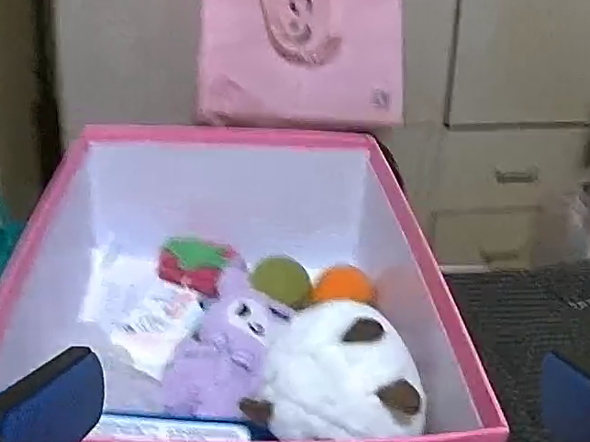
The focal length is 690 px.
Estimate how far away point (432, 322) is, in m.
0.316
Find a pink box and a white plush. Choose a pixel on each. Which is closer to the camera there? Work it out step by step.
Pink box: pixel (313, 196), depth ≈ 48.5 cm
White plush: pixel (323, 382), depth ≈ 27.9 cm
Comparison: 27.9 < 48.5
Answer: white plush
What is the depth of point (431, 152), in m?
1.294
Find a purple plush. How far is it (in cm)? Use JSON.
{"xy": [216, 366], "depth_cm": 35.6}
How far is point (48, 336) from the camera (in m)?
0.348
